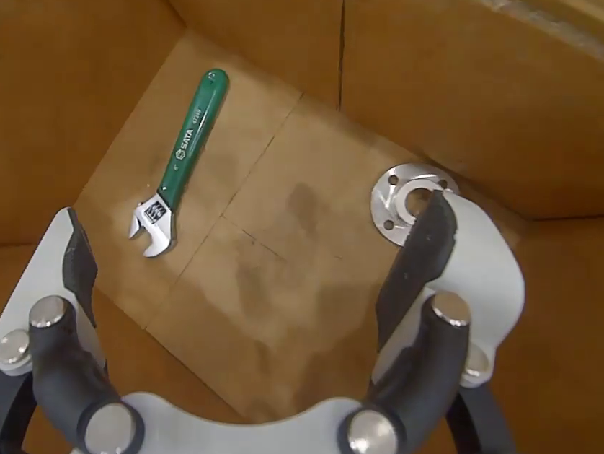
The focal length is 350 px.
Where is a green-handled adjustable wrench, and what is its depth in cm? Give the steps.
Location: (179, 154)
Edges: (144, 256), (208, 70)
Apparent size = sqrt((208 - 144)**2 + (256 - 70)**2) = 197 px
True size ~ 15.1 cm
Distance from the camera = focal length * true size / apparent size = 350 * 15.1 / 197 = 26.8 cm
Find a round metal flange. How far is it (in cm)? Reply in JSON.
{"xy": [399, 196], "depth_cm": 22.5}
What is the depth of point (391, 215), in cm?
23.2
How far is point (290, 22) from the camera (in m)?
0.17
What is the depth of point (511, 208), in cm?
21.1
